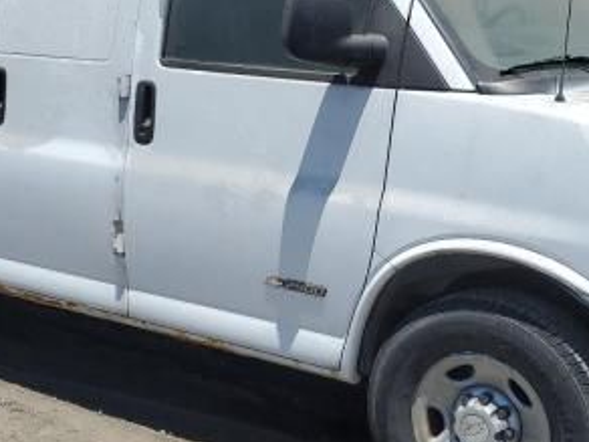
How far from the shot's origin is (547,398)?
11.1 ft

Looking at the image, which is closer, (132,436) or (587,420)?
(587,420)

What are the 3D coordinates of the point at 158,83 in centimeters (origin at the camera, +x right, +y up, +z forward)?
(-52, 52, 415)

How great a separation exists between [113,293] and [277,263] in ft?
2.78

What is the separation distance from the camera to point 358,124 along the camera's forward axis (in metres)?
3.69

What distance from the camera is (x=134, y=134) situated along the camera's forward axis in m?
4.23

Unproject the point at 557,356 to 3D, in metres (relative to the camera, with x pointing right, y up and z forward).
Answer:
(0.81, -0.42, 3.33)

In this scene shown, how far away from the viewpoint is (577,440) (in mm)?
3335

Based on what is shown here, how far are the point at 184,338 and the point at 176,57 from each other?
42.4 inches

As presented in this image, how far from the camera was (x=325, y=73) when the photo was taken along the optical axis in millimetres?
3782

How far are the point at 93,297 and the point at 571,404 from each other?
2.05m

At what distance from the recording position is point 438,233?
139 inches

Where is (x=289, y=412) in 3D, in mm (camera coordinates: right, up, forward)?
(-22, -866, 4892)

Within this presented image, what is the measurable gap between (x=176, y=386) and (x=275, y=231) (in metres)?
1.59

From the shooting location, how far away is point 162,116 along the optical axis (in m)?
4.14

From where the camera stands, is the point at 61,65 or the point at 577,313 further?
the point at 61,65

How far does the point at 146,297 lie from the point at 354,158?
1113 mm

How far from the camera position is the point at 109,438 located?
450 cm

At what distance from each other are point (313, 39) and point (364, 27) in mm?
289

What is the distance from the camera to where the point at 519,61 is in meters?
3.69

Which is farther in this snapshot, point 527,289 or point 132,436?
point 132,436
